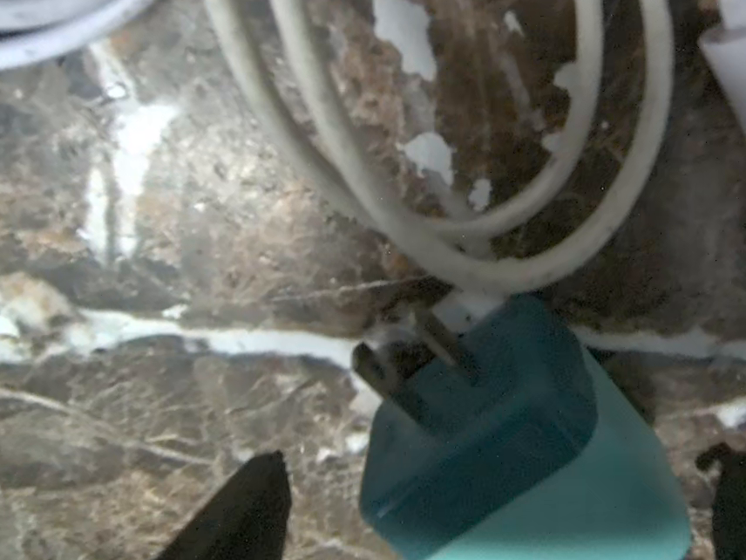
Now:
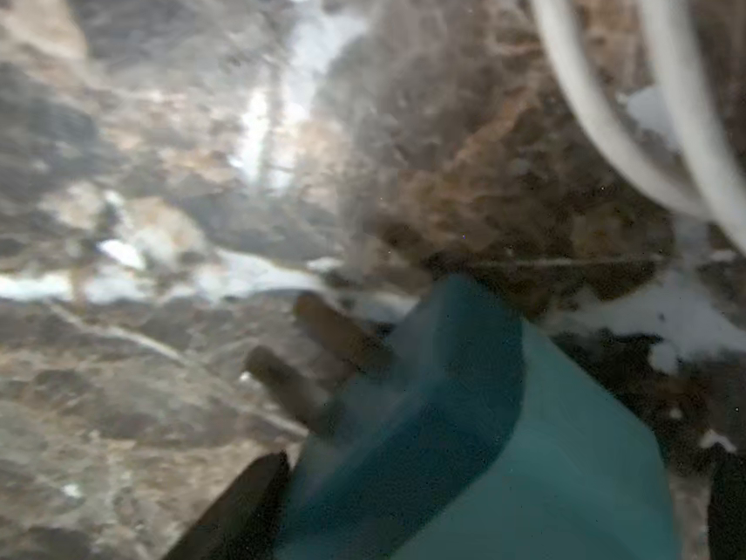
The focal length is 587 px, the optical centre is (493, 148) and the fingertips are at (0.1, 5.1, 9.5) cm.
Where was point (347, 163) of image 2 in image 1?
[181, 225]
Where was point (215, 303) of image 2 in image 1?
[87, 356]
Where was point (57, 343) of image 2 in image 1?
out of view
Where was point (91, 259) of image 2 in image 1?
out of view
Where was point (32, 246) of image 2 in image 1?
out of view
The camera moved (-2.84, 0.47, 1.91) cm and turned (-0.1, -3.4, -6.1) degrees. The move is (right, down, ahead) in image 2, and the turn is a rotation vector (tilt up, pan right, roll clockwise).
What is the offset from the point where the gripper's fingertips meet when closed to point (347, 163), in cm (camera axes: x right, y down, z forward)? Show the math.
Match in image 1: (181, 225)
Lens distortion: small
Corrected for the turn = (181, 225) rotated by (0.1, 3.4, 6.1) degrees = (218, 191)
Shift in x = 218 − 347 = -129 px
Pixels from centre = 218 − 493 = -275 px
Depth = (focal length × move right − pixels from centre × move ahead) / shift = (587 × (-2.84) − (-275) × 1.91) / (-129) = (-1667.08 − (-525.25)) / (-129) = -1141.83 / (-129) = 8.9 cm
Right of the camera = (x − centre x) × depth / focal length = (347 − 493) × 8.9 / 587 = -2.2 cm
Down from the camera = (y − centre y) × depth / focal length = (163 − 148) × 8.9 / 587 = 0.2 cm
Offset = (right, down, depth) − fingertips = (-2.2, 0.2, 8.9) − (0.1, 5.1, 9.5) = (-2.3, -4.9, -0.6) cm
Is that point where the fingertips would close? no
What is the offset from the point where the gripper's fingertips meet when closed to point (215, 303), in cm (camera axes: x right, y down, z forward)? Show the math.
Match in image 1: (87, 356)
Lens distortion: small
Corrected for the turn = (87, 356) rotated by (0.1, 3.4, 6.1) degrees = (118, 306)
Shift in x = 118 − 215 = -97 px
Pixels from centre = 118 − 493 = -375 px
Depth = (focal length × move right − pixels from centre × move ahead) / shift = (587 × (-2.84) − (-375) × 1.91) / (-97) = (-1667.08 − (-716.25)) / (-97) = -950.83 / (-97) = 9.8 cm
Right of the camera ≈ -4.7 cm
Down from the camera ≈ 2.4 cm
Offset = (right, down, depth) − fingertips = (-4.7, 2.4, 9.8) − (0.1, 5.1, 9.5) = (-4.8, -2.7, 0.3) cm
Is that point where the fingertips would close? no
